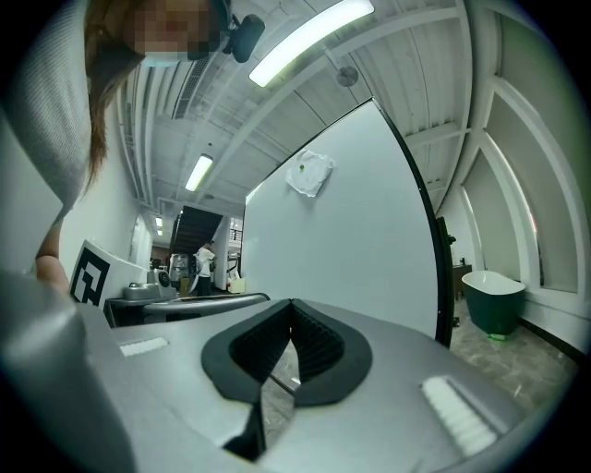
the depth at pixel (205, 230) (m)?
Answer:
3.992 meters
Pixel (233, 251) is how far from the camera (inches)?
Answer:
160.2 inches
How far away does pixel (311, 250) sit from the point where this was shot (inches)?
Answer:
20.4 inches
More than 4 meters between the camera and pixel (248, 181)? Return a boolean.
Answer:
false
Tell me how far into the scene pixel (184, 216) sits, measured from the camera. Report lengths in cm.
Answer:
332.7 centimeters
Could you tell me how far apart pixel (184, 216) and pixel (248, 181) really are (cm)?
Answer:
234.3 centimeters
